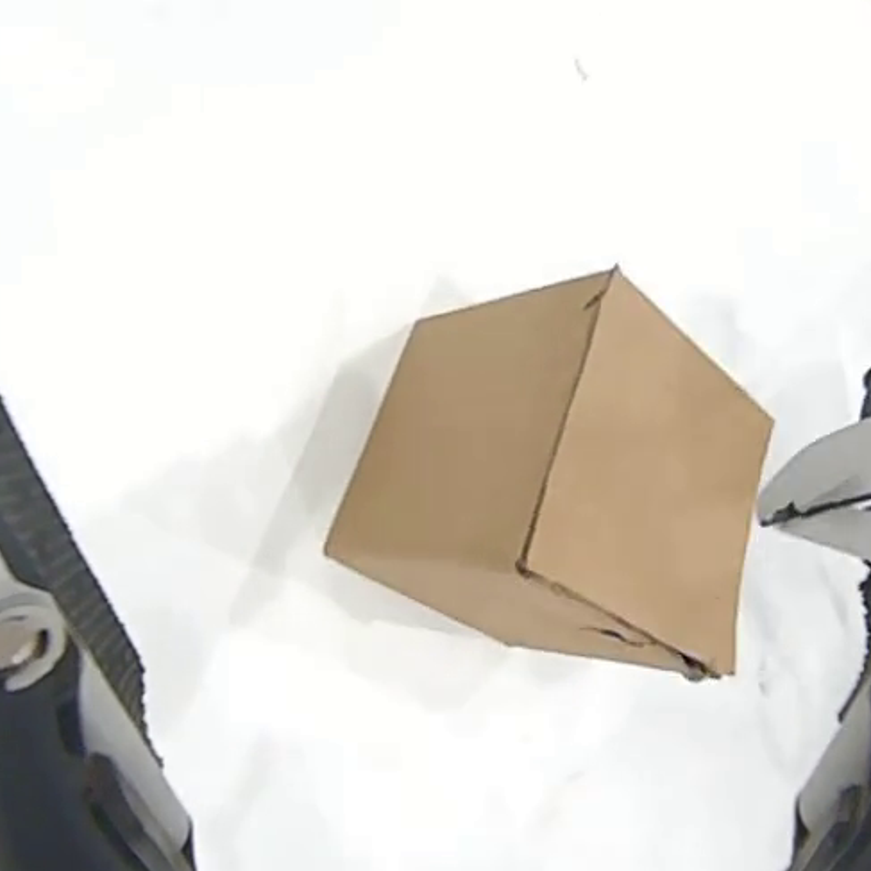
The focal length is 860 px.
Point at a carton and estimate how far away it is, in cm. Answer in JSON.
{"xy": [548, 473], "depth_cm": 19.2}
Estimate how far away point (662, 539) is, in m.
0.215
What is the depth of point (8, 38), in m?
0.195
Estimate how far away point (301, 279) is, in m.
0.244
